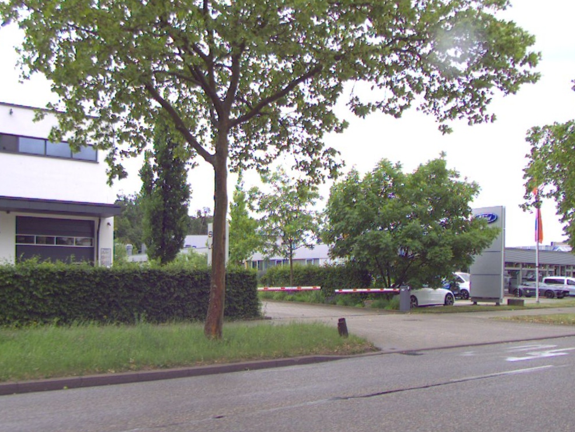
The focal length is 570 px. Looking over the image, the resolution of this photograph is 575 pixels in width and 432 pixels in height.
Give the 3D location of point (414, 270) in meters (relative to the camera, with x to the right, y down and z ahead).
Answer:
(5.50, 2.36, 26.61)

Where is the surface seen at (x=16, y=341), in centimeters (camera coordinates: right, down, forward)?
(-507, 224, 1006)

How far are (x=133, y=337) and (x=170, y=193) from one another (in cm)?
988

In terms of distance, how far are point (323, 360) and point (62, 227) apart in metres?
22.1

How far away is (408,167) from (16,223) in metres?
19.2

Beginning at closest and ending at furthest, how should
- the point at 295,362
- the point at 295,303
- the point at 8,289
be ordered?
the point at 295,362, the point at 8,289, the point at 295,303

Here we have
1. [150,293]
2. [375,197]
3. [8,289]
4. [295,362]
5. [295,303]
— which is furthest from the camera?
[375,197]

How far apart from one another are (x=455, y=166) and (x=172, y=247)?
12.7 metres

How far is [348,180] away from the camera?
2763 centimetres

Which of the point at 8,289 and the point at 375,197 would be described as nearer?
the point at 8,289

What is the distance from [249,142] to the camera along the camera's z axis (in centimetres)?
1594

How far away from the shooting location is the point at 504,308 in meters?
24.8

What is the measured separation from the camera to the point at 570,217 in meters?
45.0

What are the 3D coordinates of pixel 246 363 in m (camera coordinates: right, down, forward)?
(-0.77, 2.69, 10.84)

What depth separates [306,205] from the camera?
3105 cm

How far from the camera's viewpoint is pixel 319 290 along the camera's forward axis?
96.3 ft

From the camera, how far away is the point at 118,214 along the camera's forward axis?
30.5m

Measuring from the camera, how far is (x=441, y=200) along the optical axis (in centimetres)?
2682

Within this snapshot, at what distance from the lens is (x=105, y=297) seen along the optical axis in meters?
15.4

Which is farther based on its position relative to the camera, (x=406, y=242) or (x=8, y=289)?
(x=406, y=242)

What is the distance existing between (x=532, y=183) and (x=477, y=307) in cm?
830

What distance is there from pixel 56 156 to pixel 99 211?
3599 millimetres
